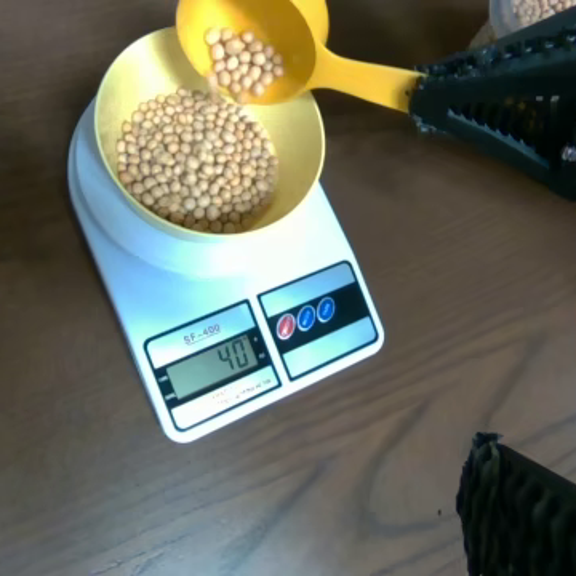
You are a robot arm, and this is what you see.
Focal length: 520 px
How far left/right must the TCP travel to sit in line with the pale yellow bowl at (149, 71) in centimetres? Number only. Positive means right. Answer: -3.8
How much left-right adjustment before the fingers are lined up with the yellow scoop at (324, 72) in centimetres? Number only. Use signs: + is right. Answer: 4.4
I need to know whether the white scale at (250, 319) is less than 40cm from the hand's fingertips. Answer: yes
Would the hand remain short of the pale yellow bowl following a 10cm forward move along its axis? Answer: yes
How far does the arm still need to advance before the fingertips are even with the yellow scoop at (324, 72) in centimetres? Number only. Answer: 16.2
wrist view, how much up or down to line the jaws with the yellow scoop at (324, 72) in centimetres? Number only. Use signs: + is down. Answer: -5.8
